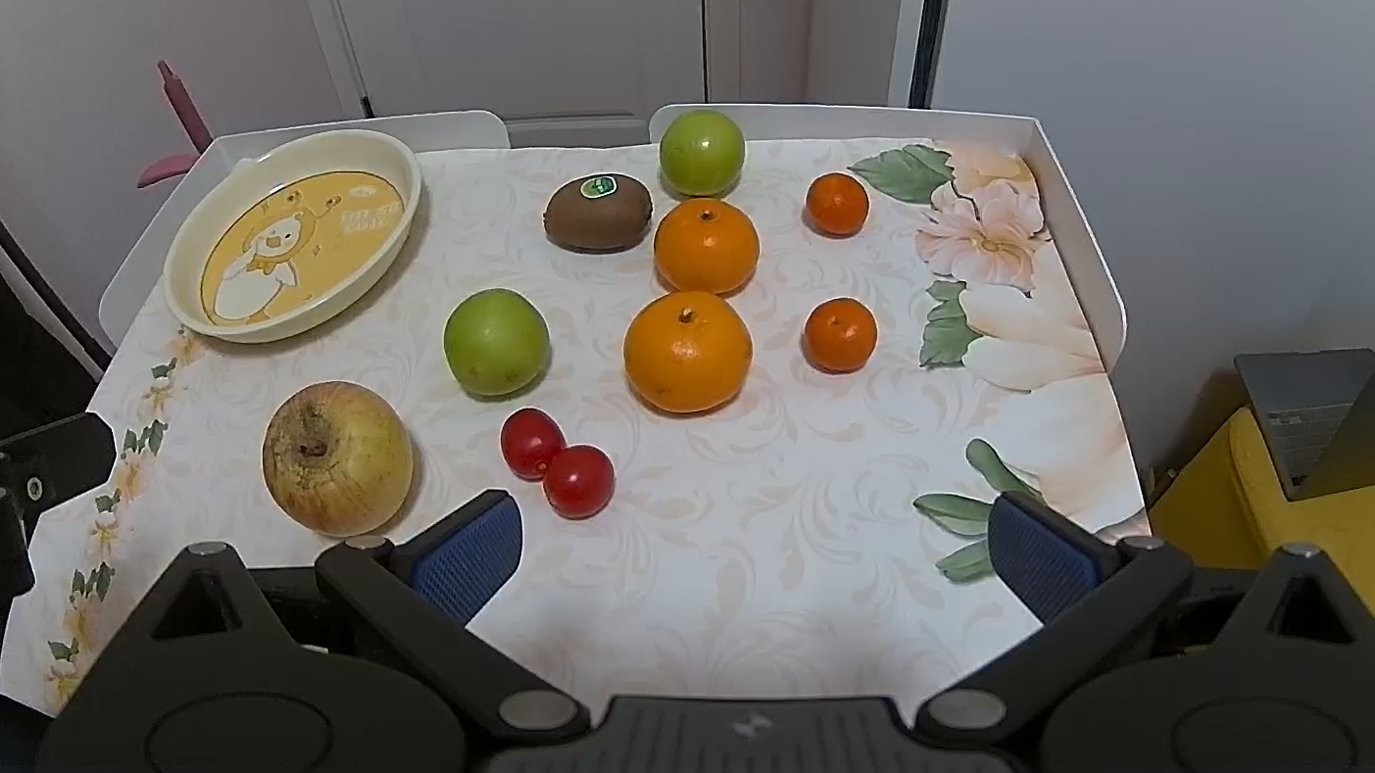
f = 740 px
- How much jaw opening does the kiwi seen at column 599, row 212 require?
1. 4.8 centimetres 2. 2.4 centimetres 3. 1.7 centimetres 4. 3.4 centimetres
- 1. 4.8 centimetres
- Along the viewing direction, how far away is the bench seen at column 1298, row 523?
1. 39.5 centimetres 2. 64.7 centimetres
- 2. 64.7 centimetres
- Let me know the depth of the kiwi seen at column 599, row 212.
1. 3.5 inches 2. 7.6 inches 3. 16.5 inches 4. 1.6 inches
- 3. 16.5 inches
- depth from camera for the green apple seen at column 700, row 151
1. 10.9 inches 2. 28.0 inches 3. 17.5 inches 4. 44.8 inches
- 3. 17.5 inches
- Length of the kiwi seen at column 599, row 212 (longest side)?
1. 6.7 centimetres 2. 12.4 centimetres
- 1. 6.7 centimetres
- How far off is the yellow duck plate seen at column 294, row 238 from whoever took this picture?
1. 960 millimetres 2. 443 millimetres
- 2. 443 millimetres
